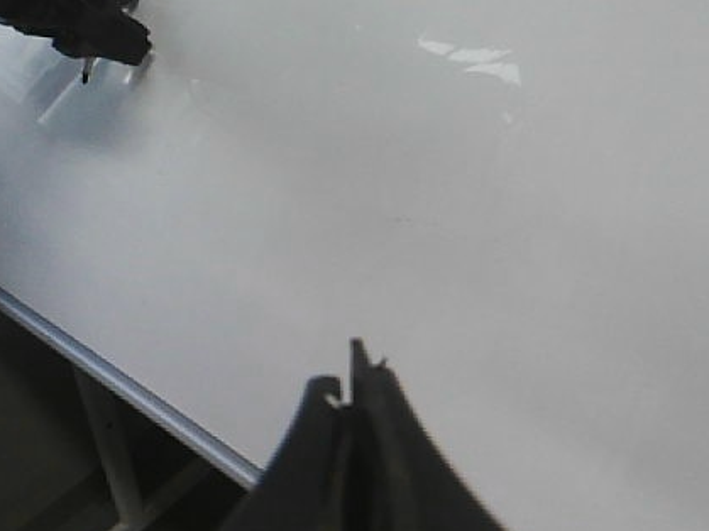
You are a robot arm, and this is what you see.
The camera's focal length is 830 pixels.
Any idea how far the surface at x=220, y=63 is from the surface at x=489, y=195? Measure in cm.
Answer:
23.5 centimeters.
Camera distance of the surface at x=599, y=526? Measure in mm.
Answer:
428 millimeters.
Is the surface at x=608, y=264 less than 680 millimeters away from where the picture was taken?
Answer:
Yes.
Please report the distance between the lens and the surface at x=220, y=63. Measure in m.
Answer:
0.586 meters.
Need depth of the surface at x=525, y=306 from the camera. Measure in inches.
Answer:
17.8 inches.
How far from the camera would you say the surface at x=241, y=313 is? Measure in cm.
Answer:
58.0 centimeters.
